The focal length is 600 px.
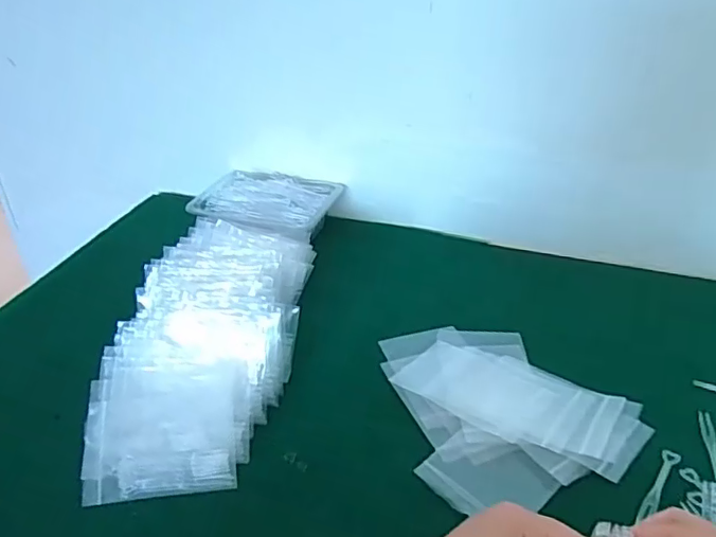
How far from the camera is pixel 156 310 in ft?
1.736

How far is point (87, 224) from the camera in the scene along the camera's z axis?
1.112 m

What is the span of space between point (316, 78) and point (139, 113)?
359mm

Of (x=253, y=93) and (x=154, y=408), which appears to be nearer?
(x=154, y=408)

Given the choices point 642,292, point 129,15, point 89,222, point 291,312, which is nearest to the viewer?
point 291,312

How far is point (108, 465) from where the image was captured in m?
0.467

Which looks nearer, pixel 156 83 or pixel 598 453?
pixel 598 453

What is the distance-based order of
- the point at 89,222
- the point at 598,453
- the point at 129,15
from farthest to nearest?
the point at 89,222
the point at 129,15
the point at 598,453

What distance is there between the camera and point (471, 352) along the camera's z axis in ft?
1.921

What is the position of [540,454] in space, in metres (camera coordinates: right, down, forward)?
(0.139, 0.143, 0.481)

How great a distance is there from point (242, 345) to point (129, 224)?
1.231 ft

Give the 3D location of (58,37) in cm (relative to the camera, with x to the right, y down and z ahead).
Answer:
(-50.4, -38.9, 94.9)

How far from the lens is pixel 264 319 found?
530 millimetres

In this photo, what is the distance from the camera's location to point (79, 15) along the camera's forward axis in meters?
0.962

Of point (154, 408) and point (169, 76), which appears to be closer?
point (154, 408)

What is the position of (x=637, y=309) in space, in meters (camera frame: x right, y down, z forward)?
(0.274, 0.040, 0.626)

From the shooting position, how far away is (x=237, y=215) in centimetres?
70.9

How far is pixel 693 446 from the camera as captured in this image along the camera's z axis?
0.503 meters

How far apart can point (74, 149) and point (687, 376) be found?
0.981m

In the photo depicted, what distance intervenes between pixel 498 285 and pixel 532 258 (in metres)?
0.068

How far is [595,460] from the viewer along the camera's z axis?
477mm

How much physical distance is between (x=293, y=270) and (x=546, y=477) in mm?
300

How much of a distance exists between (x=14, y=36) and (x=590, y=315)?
0.936m
